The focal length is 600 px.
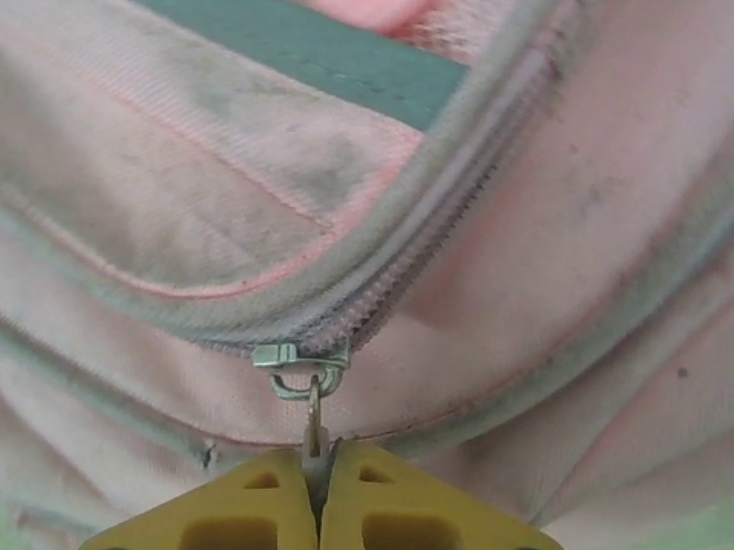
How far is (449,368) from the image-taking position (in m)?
0.130

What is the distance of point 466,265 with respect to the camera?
0.130 m

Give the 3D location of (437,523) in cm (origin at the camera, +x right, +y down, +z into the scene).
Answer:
(0.8, 3.0, 7.3)

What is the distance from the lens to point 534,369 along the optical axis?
127mm

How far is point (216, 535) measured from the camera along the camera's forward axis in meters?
0.072

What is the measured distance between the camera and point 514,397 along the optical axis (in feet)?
0.419

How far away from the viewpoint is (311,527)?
0.227ft

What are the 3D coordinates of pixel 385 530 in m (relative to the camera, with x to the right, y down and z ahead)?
(0.002, 0.031, 0.074)

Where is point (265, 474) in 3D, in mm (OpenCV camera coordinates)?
(-14, 27, 82)

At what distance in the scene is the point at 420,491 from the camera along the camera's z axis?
0.078 m

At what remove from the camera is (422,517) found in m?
0.073

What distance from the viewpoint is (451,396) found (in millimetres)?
130
